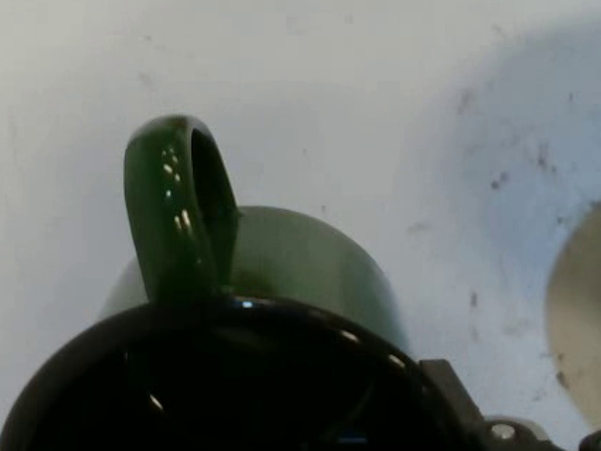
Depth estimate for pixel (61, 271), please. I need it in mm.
325
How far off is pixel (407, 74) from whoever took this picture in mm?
316
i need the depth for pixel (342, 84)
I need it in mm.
321
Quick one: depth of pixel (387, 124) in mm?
312
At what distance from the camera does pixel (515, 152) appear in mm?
299
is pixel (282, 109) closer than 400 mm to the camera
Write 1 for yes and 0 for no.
1
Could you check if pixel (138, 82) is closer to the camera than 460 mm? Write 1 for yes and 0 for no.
1
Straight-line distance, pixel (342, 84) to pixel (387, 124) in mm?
24
